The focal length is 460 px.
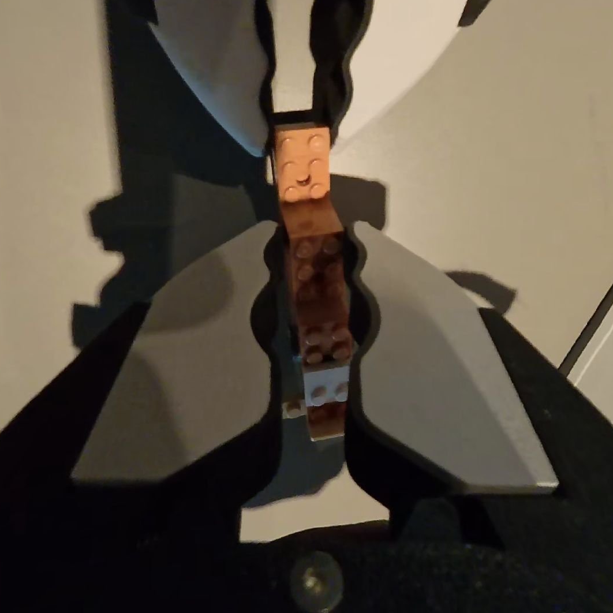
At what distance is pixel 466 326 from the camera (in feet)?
0.30

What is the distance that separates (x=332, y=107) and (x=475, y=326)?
0.244 feet

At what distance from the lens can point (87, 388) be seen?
0.08 metres

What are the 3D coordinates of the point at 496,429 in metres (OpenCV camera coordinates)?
(0.029, 0.018, 0.072)

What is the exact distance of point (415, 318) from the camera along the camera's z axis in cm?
9.2

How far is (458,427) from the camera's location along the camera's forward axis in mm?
73

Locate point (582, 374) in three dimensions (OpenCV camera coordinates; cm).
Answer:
(11.9, 2.8, 20.0)

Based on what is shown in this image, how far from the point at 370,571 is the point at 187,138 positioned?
0.435 ft

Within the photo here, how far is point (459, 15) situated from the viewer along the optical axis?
0.320 ft

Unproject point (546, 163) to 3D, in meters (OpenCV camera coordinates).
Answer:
(0.089, -0.054, 0.166)

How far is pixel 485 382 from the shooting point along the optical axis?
8.0 cm

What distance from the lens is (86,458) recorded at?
6.9 centimetres

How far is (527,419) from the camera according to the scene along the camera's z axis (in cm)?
7.4

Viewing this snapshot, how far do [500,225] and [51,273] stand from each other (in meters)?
0.16

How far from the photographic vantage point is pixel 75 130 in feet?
0.46
